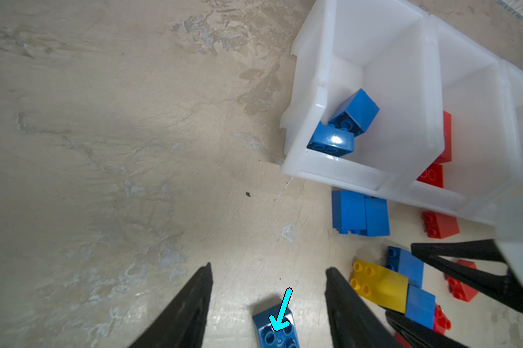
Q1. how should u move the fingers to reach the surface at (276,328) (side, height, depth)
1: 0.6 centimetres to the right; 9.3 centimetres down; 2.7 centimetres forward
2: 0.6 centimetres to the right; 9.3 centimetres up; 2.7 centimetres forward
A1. 1

